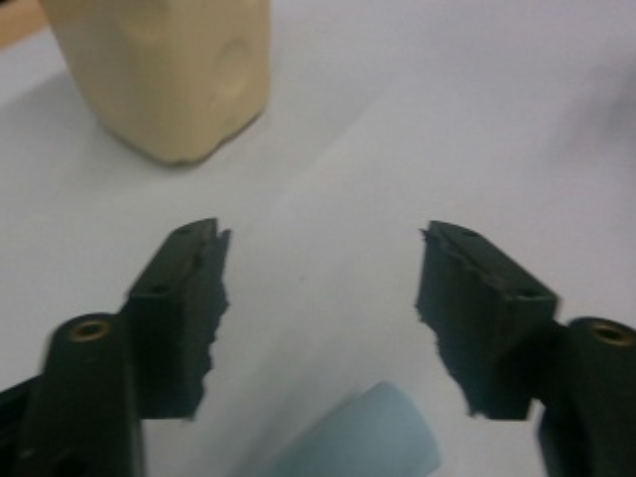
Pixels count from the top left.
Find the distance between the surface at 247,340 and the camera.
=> The surface at 247,340 has a depth from the camera of 172 millimeters.
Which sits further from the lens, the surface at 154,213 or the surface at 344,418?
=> Between the surface at 344,418 and the surface at 154,213, the object deeper in the scene is the surface at 154,213.
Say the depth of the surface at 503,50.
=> Looking through the camera, the surface at 503,50 is about 305 millimeters away.
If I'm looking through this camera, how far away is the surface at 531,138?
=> The depth of the surface at 531,138 is 255 millimeters.
